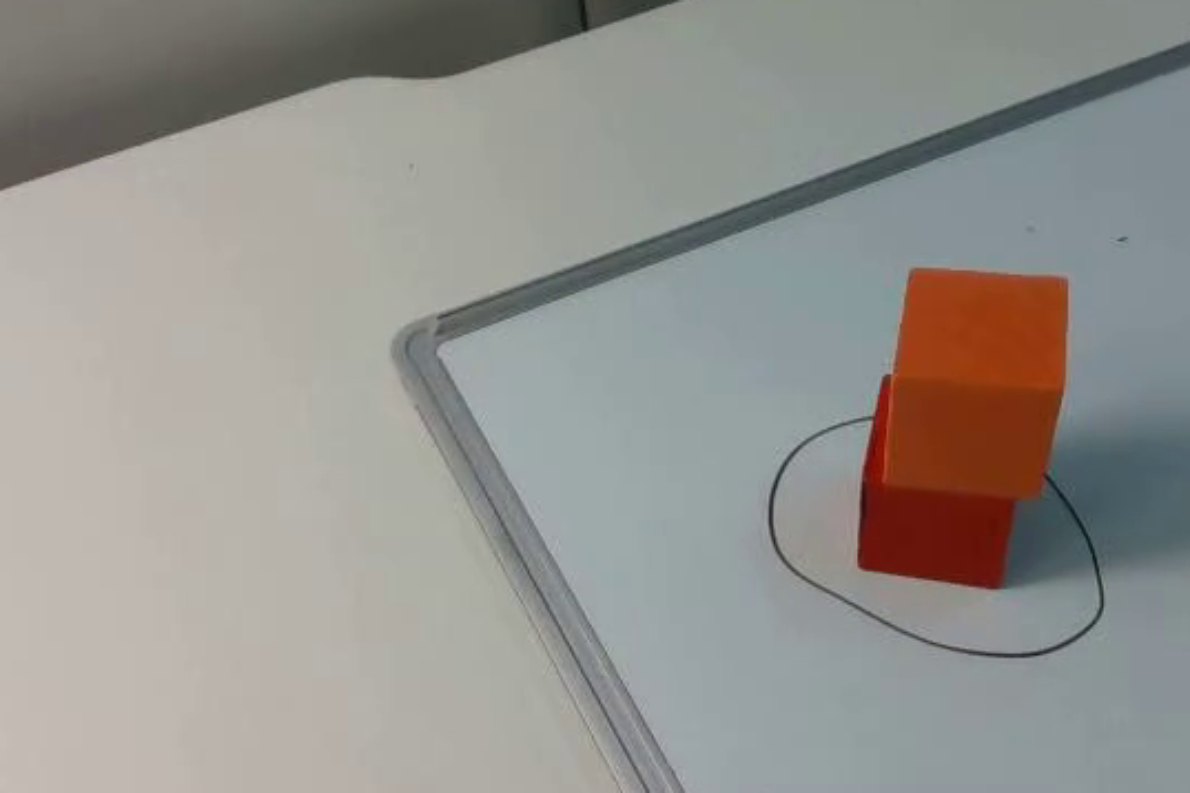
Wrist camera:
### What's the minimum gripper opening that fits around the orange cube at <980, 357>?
It measures about 4.9 cm.

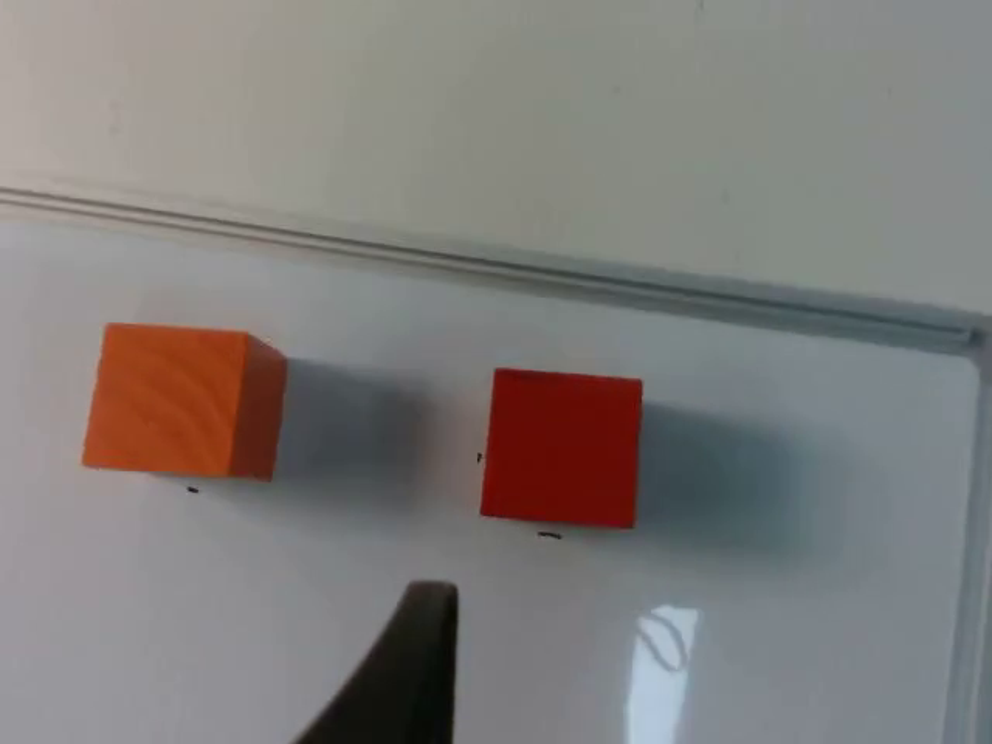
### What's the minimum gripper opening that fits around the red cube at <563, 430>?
It measures about 5.0 cm.

